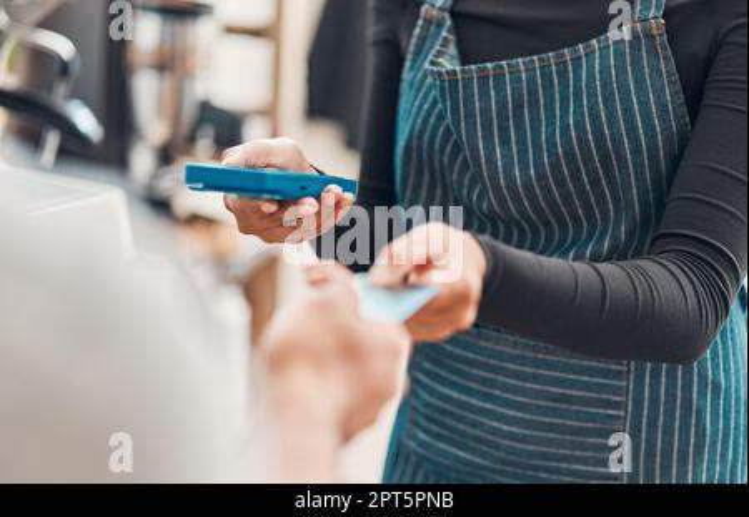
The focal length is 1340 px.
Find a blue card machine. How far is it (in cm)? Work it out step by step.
Position in the image: (262, 182)
Opposite edges: (185, 177), (357, 188)
Apparent span = √((357 − 185)² + (188 − 177)²) = 172 px
Real span ≈ 15.5 cm
Distance from the camera = focal length × real span / apparent span = 1340 × 15.5 / 172 = 120.8 cm
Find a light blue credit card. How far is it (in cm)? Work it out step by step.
Position in the image: (391, 301)
Opposite edges: (360, 300), (430, 301)
Apparent span = √((430 − 360)² + (301 − 300)²) = 70 px
Real span ≈ 5.6 cm
Distance from the camera = focal length × real span / apparent span = 1340 × 5.6 / 70 = 107.2 cm
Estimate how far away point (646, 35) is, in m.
1.567
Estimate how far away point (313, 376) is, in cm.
97.6
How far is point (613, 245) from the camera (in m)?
1.620
